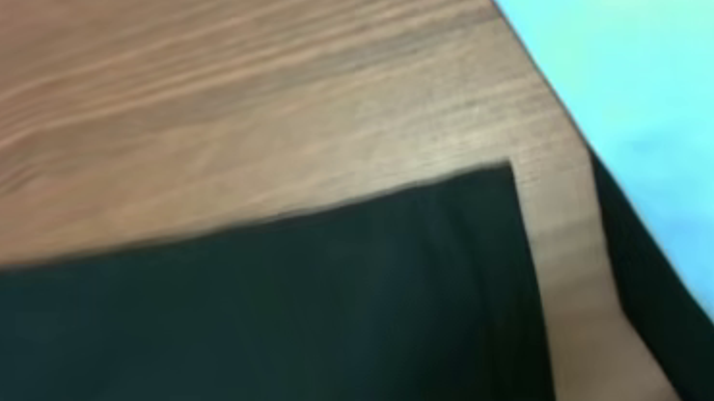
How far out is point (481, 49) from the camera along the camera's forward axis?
0.243m

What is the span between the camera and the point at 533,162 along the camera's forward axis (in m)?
0.235

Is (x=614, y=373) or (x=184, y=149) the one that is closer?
(x=614, y=373)

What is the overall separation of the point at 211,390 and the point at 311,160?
0.103m

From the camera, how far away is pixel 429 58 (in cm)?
24.7

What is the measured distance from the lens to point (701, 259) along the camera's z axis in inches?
8.25

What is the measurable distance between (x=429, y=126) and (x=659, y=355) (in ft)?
0.386

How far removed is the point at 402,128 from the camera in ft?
0.810

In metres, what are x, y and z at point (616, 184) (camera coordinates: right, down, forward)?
(0.093, -0.006, 0.225)

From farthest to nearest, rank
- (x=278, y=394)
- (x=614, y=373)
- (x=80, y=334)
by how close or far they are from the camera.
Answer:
(x=80, y=334) > (x=278, y=394) > (x=614, y=373)

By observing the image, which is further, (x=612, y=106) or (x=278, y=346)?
(x=278, y=346)

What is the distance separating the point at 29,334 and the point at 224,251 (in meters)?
0.100

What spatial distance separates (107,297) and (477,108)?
174 mm

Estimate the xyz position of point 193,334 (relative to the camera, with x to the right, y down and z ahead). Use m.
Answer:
(-0.068, 0.056, 0.257)

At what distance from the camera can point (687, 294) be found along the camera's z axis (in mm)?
212

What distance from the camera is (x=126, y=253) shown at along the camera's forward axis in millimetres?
267

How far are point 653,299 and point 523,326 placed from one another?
4.5cm

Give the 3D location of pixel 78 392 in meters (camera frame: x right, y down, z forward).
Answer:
(-0.121, 0.083, 0.265)

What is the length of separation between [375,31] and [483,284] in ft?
0.354

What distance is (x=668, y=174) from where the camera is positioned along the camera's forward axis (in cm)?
21.7

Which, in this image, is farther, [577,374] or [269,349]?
[269,349]

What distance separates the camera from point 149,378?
0.850ft

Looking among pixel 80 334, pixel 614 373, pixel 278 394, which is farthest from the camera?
pixel 80 334
